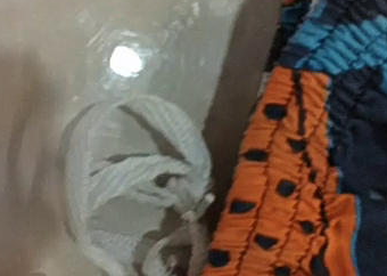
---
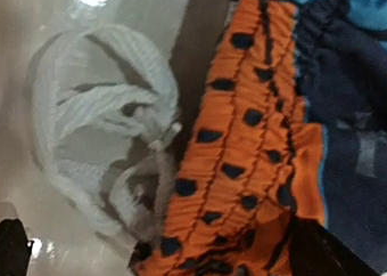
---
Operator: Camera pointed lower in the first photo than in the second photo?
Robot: no
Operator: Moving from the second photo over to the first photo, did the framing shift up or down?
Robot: up
